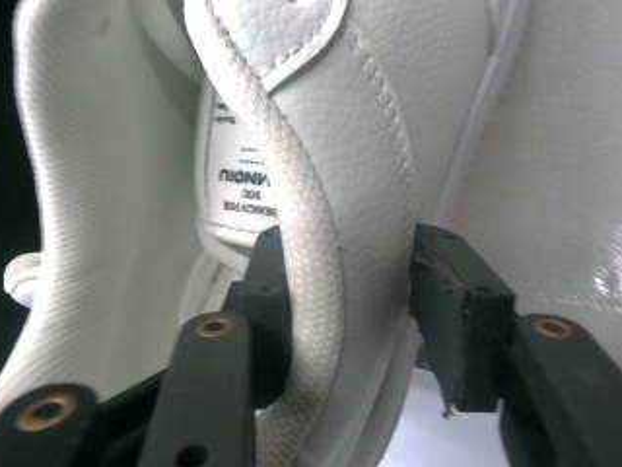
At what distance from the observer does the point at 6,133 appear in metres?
1.038

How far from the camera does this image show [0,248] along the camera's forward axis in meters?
1.075

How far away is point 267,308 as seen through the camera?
80 millimetres

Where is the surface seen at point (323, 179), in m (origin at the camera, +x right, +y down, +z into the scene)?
(0.002, -0.010, 0.079)

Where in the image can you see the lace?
(298, 195)

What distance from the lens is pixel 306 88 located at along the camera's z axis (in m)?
0.077

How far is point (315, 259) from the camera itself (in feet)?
0.262

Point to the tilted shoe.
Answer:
(395, 117)

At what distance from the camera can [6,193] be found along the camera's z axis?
1063 mm

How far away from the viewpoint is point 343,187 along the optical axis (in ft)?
0.264

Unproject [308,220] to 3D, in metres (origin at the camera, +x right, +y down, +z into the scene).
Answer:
(0.000, -0.002, 0.079)

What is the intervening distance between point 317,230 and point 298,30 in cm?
3.6

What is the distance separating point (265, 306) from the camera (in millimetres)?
80
